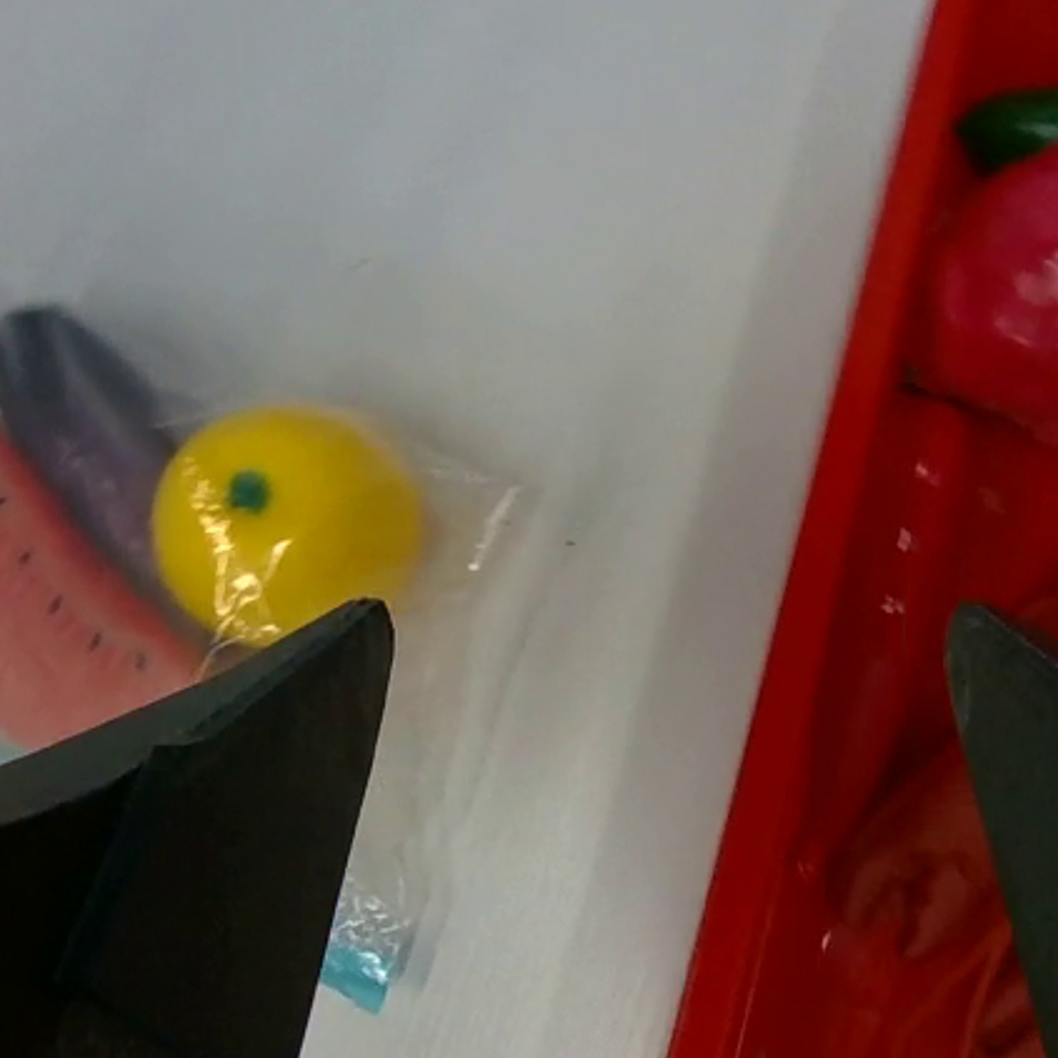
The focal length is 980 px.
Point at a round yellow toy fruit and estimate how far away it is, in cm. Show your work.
Location: (291, 518)
Endpoints: (159, 558), (408, 475)
Span in the image = √((408 − 159)² + (558 − 475)²) = 262 px
True span ≈ 7.7 cm
Depth = focal length × true span / span in the image = 980 × 7.7 / 262 = 28.8 cm
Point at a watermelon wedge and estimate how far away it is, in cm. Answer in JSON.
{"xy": [41, 636], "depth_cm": 29.5}
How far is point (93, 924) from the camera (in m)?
0.07
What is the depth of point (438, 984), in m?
0.31
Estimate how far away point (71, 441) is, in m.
0.31
